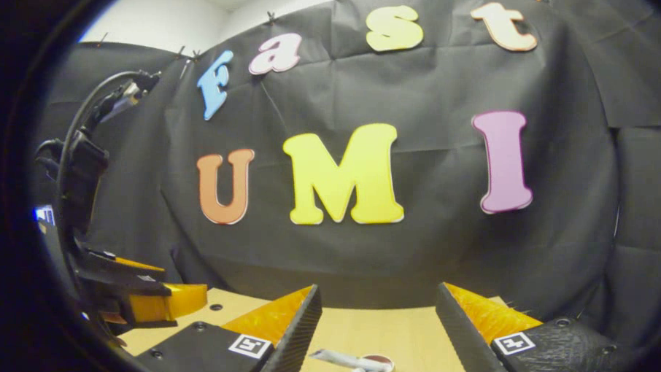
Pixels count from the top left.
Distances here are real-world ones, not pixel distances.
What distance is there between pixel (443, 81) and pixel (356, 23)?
roughly 40.2 centimetres

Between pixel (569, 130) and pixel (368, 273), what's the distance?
roughly 77.0 centimetres

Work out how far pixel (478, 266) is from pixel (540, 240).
roughly 20.7 centimetres

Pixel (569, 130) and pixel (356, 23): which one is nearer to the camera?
pixel (569, 130)

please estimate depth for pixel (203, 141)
roughly 85.6 centimetres

